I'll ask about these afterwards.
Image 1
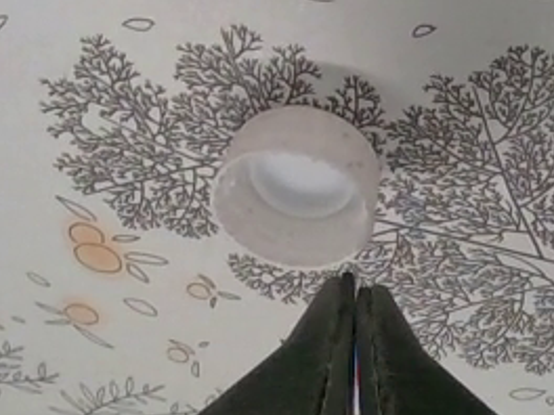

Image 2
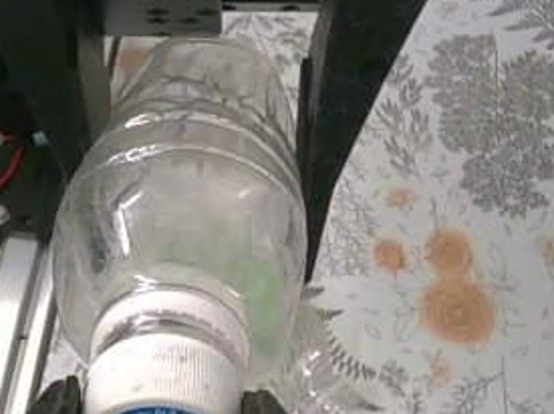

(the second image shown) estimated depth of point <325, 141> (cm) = 22.3
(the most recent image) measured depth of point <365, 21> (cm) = 19.7
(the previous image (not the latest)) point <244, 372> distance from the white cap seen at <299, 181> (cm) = 7.5
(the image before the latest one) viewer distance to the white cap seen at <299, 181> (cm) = 16.2
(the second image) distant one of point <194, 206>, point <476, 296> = point <476, 296>
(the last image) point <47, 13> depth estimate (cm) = 19.0
